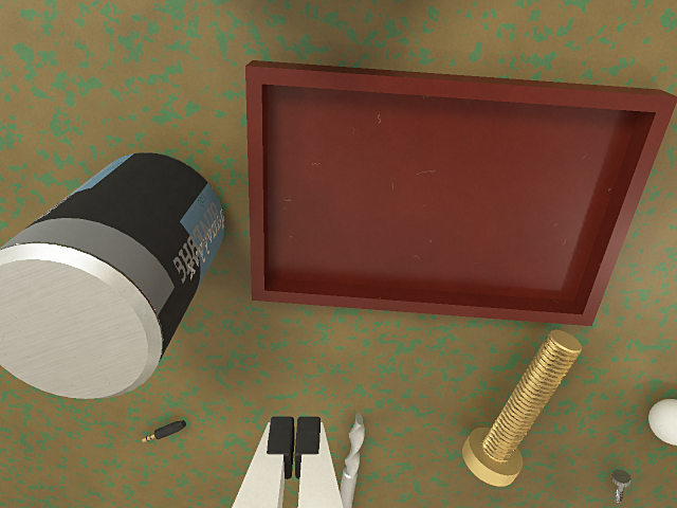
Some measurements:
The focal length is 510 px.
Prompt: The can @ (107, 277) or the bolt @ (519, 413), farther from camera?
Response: the bolt

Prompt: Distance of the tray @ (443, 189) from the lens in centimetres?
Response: 27.2 cm

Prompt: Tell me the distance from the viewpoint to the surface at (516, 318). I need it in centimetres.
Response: 29.3 cm

